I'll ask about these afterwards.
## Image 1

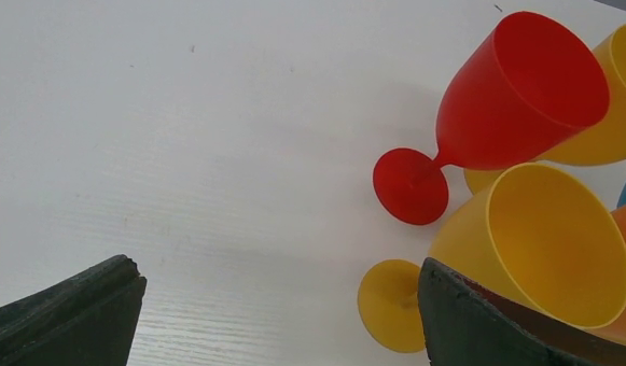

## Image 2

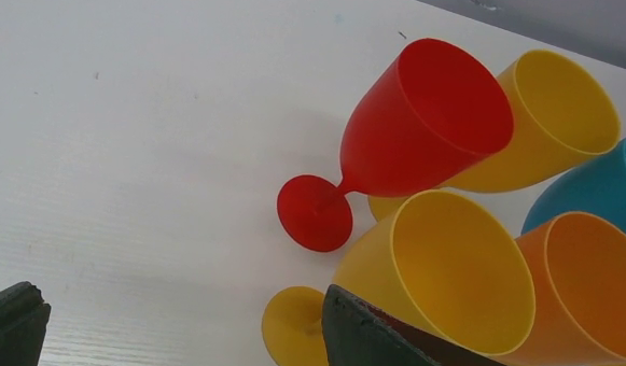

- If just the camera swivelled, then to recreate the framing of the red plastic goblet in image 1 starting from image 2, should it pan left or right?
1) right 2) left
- 2
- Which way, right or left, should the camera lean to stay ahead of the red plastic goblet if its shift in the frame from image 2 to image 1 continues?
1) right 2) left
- 1
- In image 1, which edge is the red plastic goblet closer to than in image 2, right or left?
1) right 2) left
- 1
